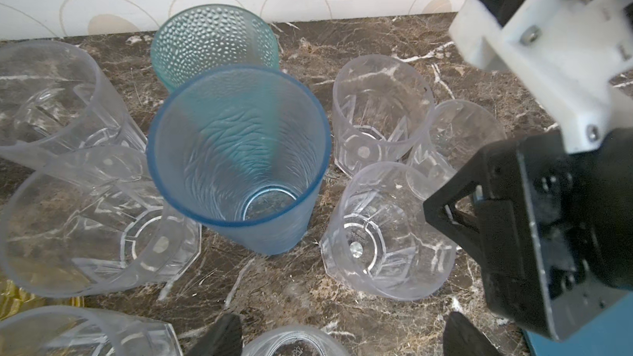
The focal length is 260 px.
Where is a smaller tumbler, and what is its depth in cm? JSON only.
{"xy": [213, 35], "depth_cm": 20.0}
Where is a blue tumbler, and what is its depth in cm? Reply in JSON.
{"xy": [239, 153], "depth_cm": 19.6}
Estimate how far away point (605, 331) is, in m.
0.25
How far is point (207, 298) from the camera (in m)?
0.22
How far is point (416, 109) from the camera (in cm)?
23.3
